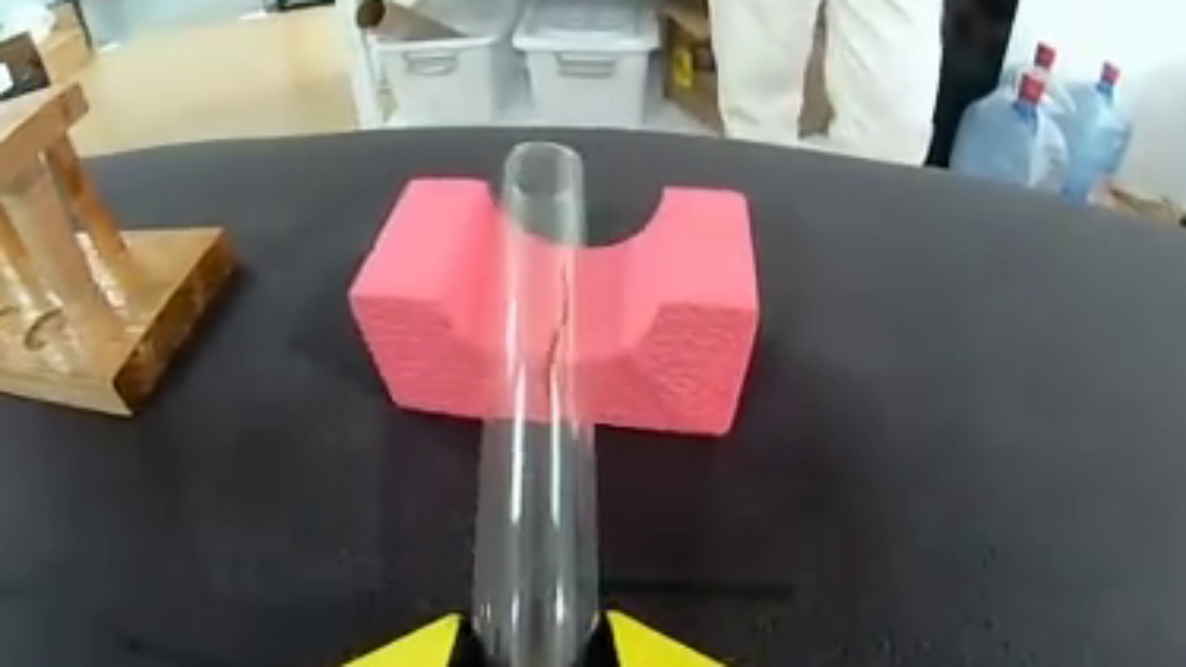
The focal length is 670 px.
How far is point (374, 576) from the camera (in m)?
0.129
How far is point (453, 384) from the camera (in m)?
0.149
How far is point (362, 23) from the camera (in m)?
1.242
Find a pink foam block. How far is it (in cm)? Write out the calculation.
Position in the image: (675, 314)
Endpoints: (352, 287), (756, 316)
Span in pixels = sqrt((756 - 352)**2 + (316 - 287)**2) = 405 px
Actual span ~ 8.2 cm
Distance = focal length * actual span / span in pixels = 670 * 8.2 / 405 = 13.6 cm
